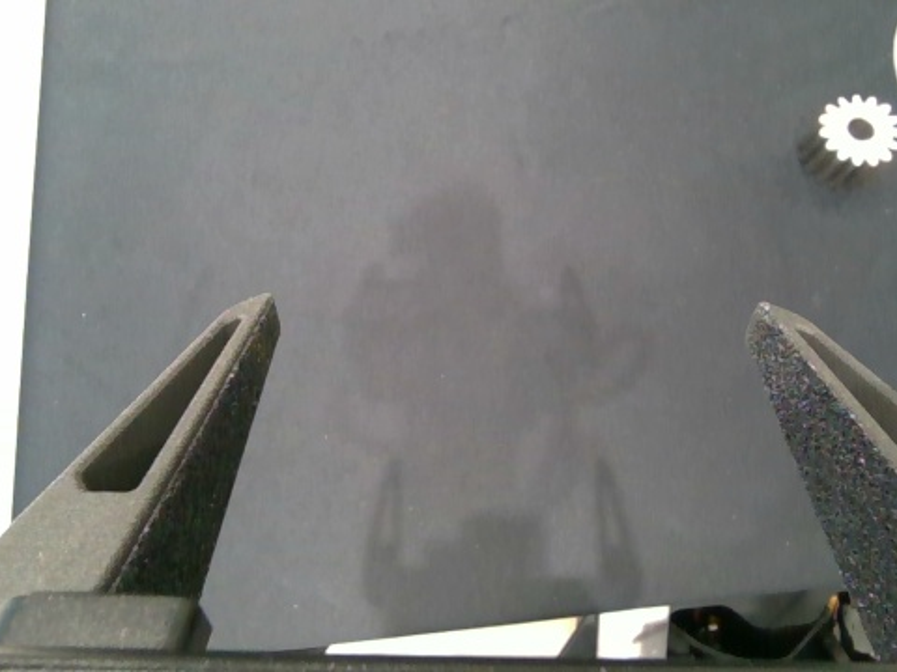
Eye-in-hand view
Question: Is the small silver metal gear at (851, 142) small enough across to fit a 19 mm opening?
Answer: no

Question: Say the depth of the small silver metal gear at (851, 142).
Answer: about 32.3 cm

